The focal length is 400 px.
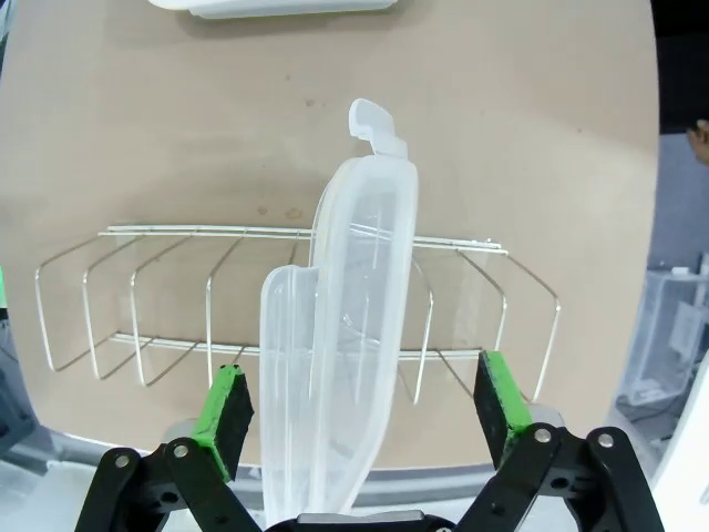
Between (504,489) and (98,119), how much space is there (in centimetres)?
33.2

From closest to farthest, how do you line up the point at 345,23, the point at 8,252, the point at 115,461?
1. the point at 115,461
2. the point at 345,23
3. the point at 8,252

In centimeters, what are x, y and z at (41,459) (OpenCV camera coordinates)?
(-144.6, 84.7, 131.2)

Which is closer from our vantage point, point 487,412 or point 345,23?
point 487,412

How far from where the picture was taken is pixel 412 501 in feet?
4.439

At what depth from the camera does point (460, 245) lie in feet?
0.950

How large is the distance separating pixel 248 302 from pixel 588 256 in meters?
0.277

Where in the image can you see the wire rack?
(167, 299)

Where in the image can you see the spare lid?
(338,343)

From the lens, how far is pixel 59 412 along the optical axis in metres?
0.313

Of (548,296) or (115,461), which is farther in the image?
(548,296)

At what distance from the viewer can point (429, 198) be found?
0.921 ft

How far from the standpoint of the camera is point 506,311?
0.307 metres

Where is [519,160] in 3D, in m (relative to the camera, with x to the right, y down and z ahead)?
(0.123, -0.087, 0.276)

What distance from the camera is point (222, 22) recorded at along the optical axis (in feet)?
0.782

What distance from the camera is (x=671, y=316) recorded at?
4.198 ft

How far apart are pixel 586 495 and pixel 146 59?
344mm

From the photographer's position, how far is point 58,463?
1.266 meters

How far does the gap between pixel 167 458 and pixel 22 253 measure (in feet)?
1.036
